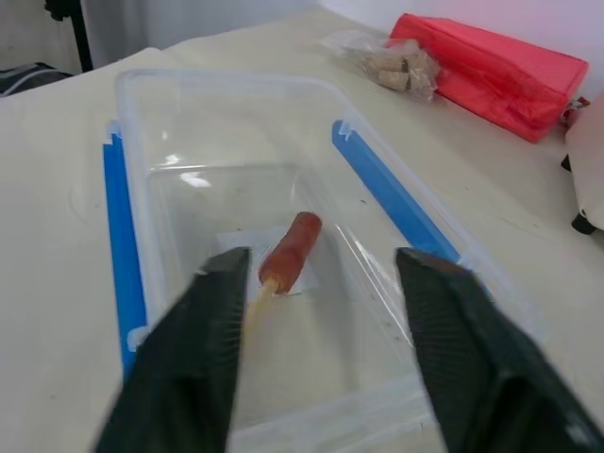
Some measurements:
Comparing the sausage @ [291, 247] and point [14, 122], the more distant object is point [14, 122].
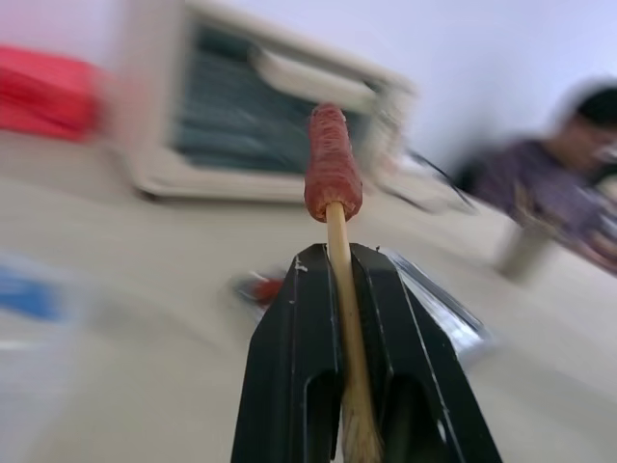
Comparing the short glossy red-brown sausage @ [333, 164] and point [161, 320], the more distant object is point [161, 320].
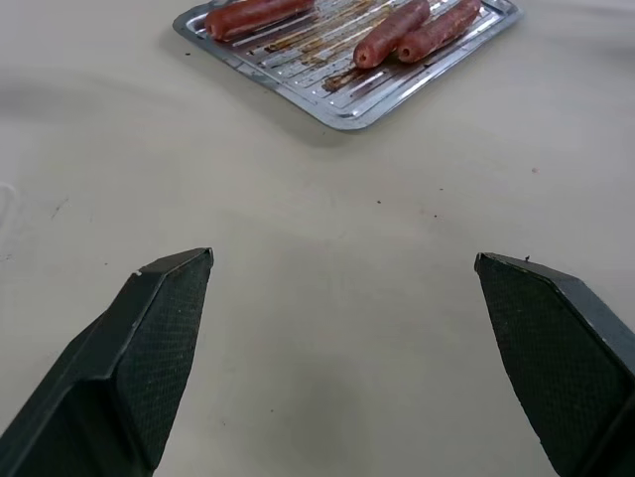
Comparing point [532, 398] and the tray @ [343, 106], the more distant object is the tray @ [343, 106].
